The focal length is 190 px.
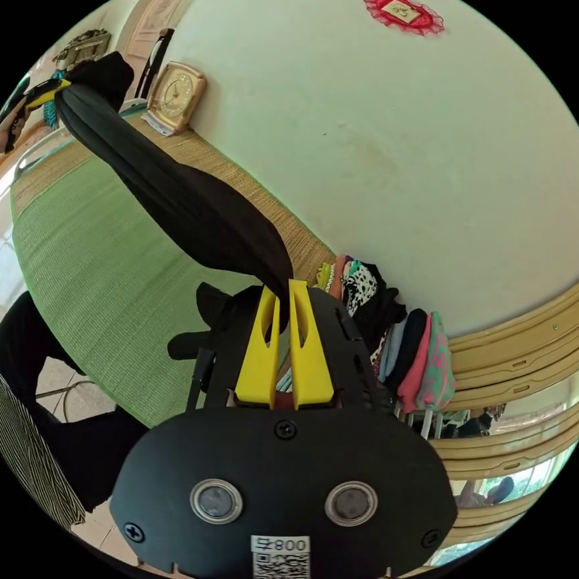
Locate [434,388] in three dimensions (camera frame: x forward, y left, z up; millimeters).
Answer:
(509, -537, -366)

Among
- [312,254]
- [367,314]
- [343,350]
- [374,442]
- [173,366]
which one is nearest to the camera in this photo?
[374,442]

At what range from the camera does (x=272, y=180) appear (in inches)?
28.18

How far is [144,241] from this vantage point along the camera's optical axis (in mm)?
440

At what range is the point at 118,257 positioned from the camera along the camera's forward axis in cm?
38.7

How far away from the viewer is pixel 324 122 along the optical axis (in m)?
0.46

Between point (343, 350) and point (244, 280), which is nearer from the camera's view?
point (343, 350)

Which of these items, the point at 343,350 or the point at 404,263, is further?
the point at 404,263

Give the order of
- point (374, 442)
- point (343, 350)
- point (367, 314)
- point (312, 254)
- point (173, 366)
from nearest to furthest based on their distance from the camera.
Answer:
point (374, 442)
point (343, 350)
point (173, 366)
point (367, 314)
point (312, 254)

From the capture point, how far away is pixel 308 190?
677 mm

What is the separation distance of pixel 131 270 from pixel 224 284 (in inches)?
10.83

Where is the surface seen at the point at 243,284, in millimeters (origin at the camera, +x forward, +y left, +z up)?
(566, 142, 17)

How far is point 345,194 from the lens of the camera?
61.9 cm

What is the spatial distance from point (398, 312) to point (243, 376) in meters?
0.76

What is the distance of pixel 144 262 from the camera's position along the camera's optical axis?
0.43 metres

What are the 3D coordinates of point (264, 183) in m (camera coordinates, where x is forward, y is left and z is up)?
(0.741, 0.107, 0.465)

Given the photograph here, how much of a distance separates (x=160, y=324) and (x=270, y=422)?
49.0 centimetres

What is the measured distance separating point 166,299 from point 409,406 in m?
0.95

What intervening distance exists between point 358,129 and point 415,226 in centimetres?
37.9

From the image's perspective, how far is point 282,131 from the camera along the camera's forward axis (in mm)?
543

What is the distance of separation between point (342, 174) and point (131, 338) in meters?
0.81

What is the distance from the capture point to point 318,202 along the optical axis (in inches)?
27.27

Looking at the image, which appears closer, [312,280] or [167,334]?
[167,334]
